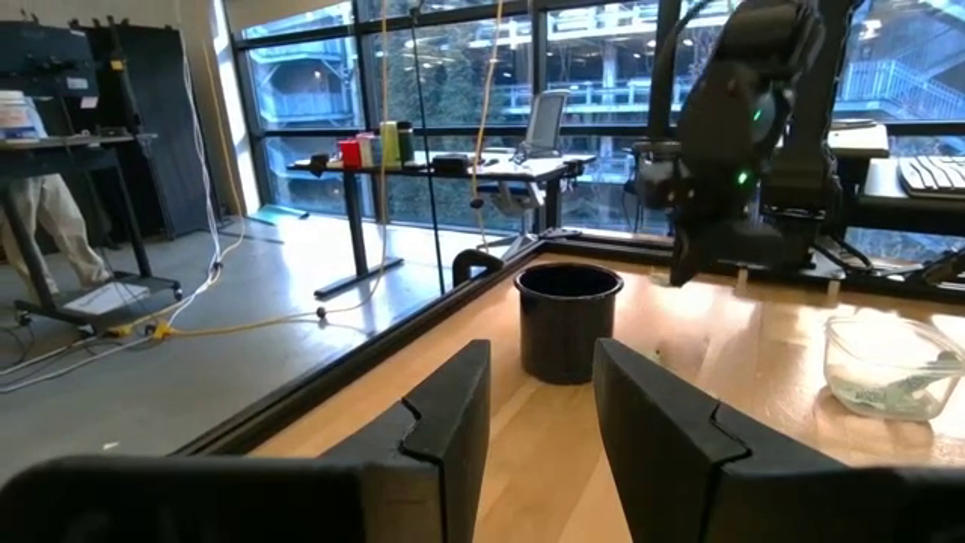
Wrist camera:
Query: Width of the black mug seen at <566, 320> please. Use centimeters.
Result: 8.4
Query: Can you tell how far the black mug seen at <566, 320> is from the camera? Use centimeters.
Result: 43.1
